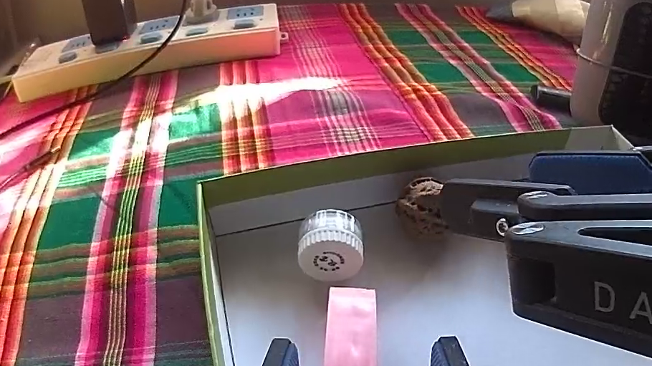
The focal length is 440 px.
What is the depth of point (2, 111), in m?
0.30
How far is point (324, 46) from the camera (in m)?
0.37
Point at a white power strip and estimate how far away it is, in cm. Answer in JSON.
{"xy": [245, 33], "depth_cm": 32.5}
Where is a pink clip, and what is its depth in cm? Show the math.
Pixel: (352, 321)
Edge pixels: (324, 352), (376, 353)
Size in the image = √((376 − 324)² + (353 − 352)²) = 52 px
True size ≈ 1.7 cm
Depth = focal length × true size ÷ size in the image = 440 × 1.7 ÷ 52 = 14.4 cm
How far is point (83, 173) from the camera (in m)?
0.23
